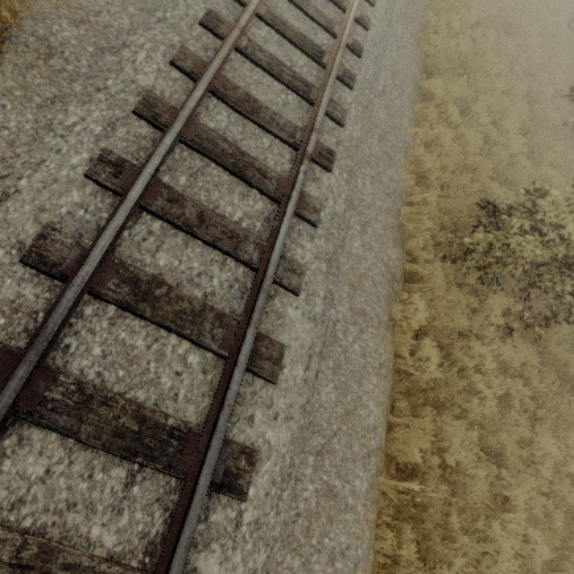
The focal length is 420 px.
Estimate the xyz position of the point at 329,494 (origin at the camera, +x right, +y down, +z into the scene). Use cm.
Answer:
(39, 196, 438)

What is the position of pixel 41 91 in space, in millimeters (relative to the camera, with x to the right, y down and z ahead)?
(-2490, -1977, 3942)

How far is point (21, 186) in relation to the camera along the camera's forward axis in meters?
3.50

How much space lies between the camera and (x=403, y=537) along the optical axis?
17.0 feet

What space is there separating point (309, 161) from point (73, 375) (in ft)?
11.6

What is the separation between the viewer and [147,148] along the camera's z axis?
4.24 m

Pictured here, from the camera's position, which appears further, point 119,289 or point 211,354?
point 211,354

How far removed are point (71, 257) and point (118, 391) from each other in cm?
116

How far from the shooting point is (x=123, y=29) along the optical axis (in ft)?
15.5

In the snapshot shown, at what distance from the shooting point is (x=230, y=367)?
395 centimetres

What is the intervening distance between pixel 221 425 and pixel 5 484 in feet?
4.93

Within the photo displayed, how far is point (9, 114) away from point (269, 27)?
13.4 feet

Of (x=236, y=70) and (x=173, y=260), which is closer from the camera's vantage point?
(x=173, y=260)

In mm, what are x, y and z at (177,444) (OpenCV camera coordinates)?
(-887, 1234, 3533)

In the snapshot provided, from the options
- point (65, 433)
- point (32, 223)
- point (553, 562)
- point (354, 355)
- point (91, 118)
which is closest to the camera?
point (65, 433)

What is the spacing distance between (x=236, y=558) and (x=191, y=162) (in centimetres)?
366

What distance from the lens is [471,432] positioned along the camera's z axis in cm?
633

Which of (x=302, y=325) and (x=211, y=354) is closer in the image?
(x=211, y=354)

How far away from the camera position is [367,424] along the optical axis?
4948mm

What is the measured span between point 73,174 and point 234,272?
180 cm

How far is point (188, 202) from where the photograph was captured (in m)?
4.25

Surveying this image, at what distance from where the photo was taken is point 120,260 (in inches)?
145

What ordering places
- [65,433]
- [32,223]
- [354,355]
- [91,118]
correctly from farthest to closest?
1. [354,355]
2. [91,118]
3. [32,223]
4. [65,433]
